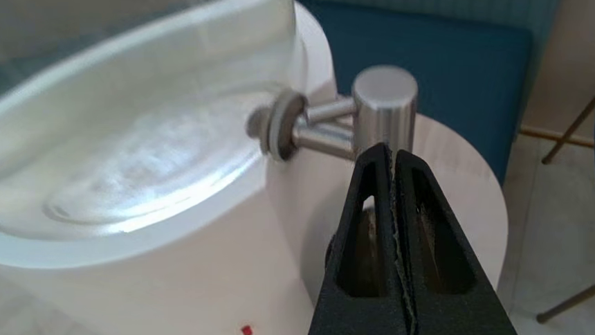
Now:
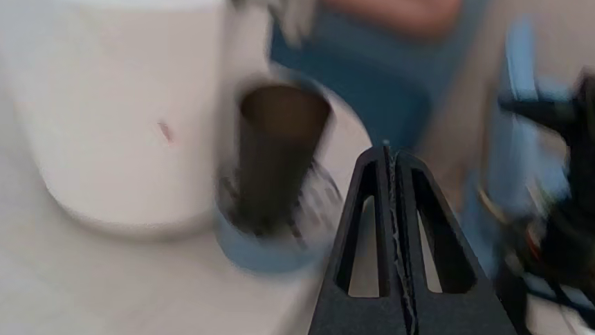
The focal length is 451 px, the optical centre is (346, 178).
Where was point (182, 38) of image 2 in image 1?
[232, 245]
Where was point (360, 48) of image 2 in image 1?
[440, 1]
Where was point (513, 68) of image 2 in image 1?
out of view
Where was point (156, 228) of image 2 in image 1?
out of view
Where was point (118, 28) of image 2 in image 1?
[142, 274]
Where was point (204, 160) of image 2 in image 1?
[304, 321]
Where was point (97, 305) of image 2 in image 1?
out of view
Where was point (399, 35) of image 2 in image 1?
out of view
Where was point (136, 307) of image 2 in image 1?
out of view
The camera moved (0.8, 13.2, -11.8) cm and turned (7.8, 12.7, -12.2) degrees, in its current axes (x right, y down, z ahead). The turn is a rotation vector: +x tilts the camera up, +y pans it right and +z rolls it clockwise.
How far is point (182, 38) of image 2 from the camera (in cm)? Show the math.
Same point in image 1: (232, 245)
Lens distortion: small
Corrected for the turn = (232, 245) rotated by (-7.8, -12.7, 12.2) degrees = (92, 278)
Parallax in y = 278 - 38 = 240 px
Pixels from centre = 278 - 178 = 100 px
Depth = (focal length * move down - pixels from centre * move ahead) / parallax = (451 * 13.2 - 100 * (-11.8)) / 240 = (5953.2 - (-1180)) / 240 = 7133.2 / 240 = 29.7 cm
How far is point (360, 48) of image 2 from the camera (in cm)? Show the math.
Same point in image 1: (440, 1)
Lens distortion: small
Corrected for the turn = (440, 1) rotated by (-7.8, -12.7, 12.2) degrees = (364, 84)
Parallax in y = 84 - 48 = 36 px
Pixels from centre = 84 - 178 = -94 px
Depth = (focal length * move down - pixels from centre * move ahead) / parallax = (451 * 13.2 - (-94) * (-11.8)) / 36 = (5953.2 - 1109.2) / 36 = 4844 / 36 = 134.6 cm
